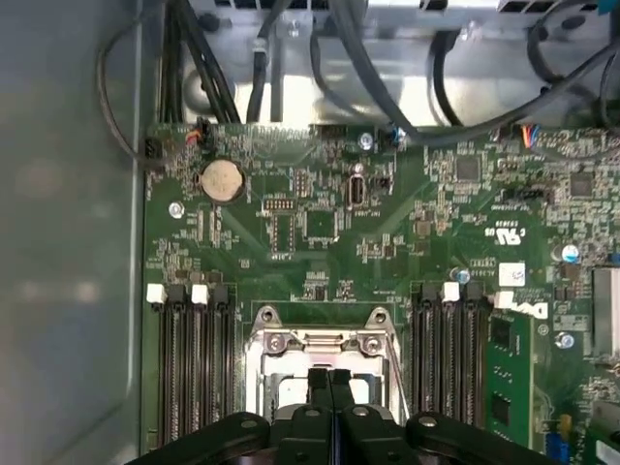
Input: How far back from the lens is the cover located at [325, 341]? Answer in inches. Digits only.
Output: 7.3
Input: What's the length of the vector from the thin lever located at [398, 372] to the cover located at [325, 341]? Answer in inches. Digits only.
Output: 1.6
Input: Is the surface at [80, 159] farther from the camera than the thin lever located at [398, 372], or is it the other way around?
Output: thin lever located at [398, 372]
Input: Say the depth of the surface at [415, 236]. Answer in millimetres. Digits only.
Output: 192
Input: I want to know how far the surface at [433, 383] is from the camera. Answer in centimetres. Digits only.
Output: 18.8
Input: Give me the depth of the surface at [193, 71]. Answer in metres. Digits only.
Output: 0.210
